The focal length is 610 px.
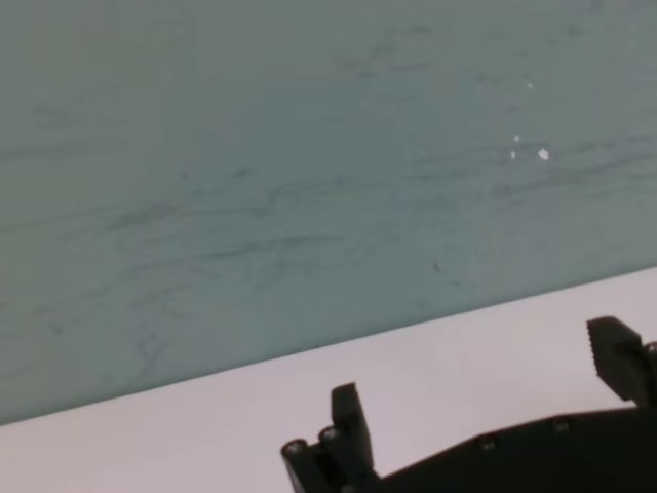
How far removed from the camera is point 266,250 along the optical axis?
52.0cm

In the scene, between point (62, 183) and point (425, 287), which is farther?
point (425, 287)

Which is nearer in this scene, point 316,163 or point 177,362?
point 316,163

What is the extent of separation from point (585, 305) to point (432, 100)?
0.233m

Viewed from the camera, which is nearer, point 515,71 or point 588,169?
point 515,71

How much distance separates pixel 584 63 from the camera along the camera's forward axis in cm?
51.0

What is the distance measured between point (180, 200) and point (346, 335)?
7.30 inches

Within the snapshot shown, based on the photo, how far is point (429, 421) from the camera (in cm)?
44.4

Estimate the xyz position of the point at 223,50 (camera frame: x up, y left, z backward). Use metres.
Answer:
(0.157, 0.085, -0.471)

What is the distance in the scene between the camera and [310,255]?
0.526 m

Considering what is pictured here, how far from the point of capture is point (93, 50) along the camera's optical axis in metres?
0.461

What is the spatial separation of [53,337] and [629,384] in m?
0.467

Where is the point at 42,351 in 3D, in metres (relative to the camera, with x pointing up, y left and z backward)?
(-0.079, 0.246, -0.523)

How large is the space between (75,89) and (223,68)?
0.111m

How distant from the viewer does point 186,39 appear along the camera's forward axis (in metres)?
0.466

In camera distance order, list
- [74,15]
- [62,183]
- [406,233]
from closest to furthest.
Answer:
[74,15] < [62,183] < [406,233]

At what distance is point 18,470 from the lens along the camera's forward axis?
50.2 cm

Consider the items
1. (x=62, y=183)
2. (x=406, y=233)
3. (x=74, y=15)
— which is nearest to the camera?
(x=74, y=15)

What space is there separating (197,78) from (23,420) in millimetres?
329

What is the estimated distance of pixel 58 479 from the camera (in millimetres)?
482

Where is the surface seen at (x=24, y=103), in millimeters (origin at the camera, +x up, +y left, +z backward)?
(116, 233, -466)

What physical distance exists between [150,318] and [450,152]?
0.289m

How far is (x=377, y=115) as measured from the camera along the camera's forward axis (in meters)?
0.500
